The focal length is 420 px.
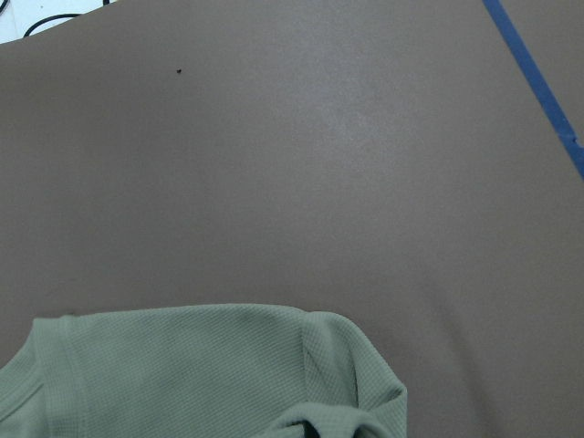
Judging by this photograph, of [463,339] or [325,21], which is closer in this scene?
[463,339]

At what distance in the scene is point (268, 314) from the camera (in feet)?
0.809

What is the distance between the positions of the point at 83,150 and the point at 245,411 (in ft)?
0.676

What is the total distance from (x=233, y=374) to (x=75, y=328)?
0.340ft

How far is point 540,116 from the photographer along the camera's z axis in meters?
0.263

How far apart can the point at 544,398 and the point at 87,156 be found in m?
0.318

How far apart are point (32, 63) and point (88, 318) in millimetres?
200

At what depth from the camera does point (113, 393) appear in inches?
9.89

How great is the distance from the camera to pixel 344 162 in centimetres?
27.2

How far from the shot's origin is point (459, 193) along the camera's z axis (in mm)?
257

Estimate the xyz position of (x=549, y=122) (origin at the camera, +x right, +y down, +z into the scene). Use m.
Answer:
(0.159, -0.059, 0.261)

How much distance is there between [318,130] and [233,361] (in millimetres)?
155

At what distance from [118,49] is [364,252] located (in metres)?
0.233

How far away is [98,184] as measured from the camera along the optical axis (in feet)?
0.944

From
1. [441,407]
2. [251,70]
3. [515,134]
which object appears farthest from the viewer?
[251,70]

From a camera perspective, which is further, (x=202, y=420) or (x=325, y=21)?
(x=325, y=21)

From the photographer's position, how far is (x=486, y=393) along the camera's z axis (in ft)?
0.750

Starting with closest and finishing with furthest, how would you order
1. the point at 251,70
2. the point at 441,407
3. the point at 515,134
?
the point at 441,407 → the point at 515,134 → the point at 251,70

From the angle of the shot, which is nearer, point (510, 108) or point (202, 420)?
point (202, 420)

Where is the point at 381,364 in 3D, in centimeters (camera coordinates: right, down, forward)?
(4.9, 8.1, 23.2)

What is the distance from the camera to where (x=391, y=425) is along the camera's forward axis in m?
0.224

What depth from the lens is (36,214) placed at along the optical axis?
0.287 m

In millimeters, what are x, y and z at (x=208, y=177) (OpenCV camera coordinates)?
(-56, -27, 280)
